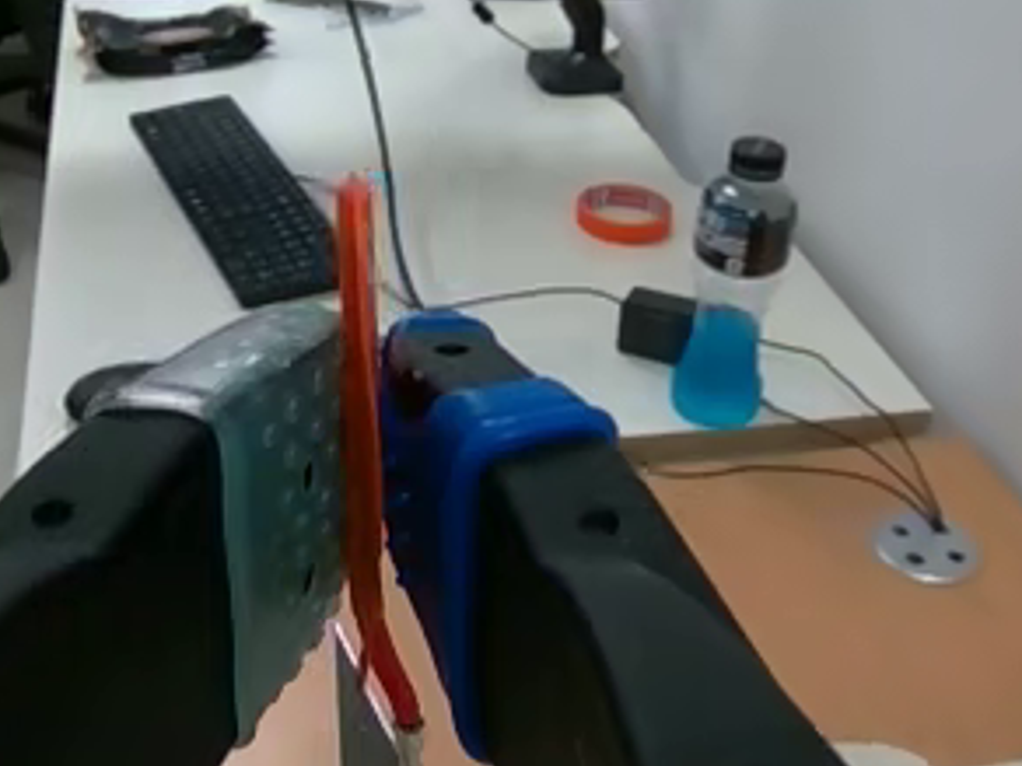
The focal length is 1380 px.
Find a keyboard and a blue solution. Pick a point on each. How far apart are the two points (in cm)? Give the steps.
Keyboard: at (250, 215), depth ≈ 122.7 cm
Blue solution: at (715, 376), depth ≈ 102.9 cm
Offset in the image plane ≈ 40.9 cm
Depth offset = 122.7 − 102.9 = 19.8 cm
Total distance = √(offset in the image plane² + depth offset²) = √(40.9² + 19.8²) = 45.4 cm
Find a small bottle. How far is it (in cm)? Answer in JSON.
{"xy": [747, 215], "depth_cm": 94.0}
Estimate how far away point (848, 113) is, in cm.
119.8
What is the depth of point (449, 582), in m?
0.108
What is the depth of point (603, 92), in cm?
155.7
